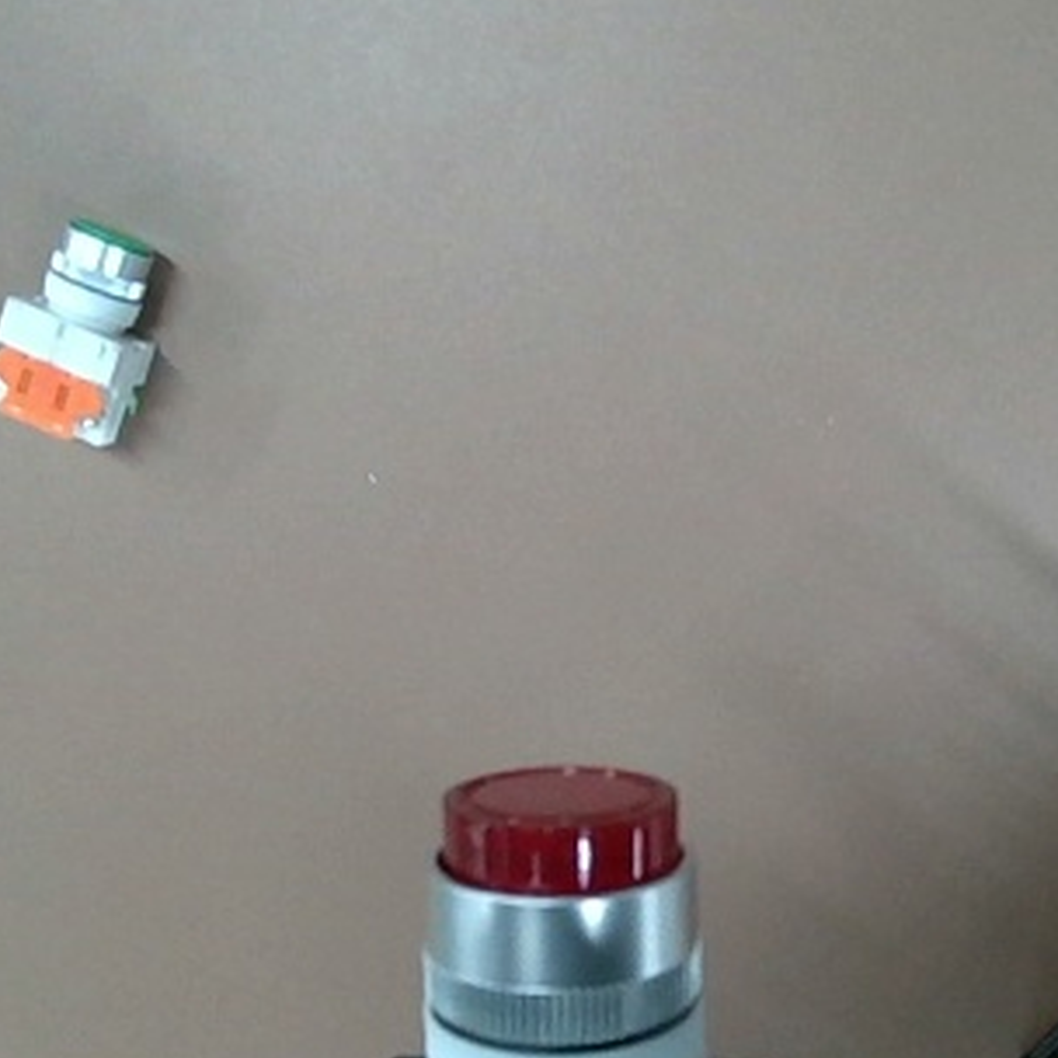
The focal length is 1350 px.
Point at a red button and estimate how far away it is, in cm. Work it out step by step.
Pixel: (565, 833)
Edge pixels: (447, 831), (676, 831)
Apparent size = 676 − 447 = 229 px
Physical size ≈ 2.3 cm
Distance = focal length × physical size ÷ apparent size = 1350 × 2.3 ÷ 229 = 13.6 cm
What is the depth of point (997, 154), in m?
0.411
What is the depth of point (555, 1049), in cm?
12.9
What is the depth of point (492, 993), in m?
0.130
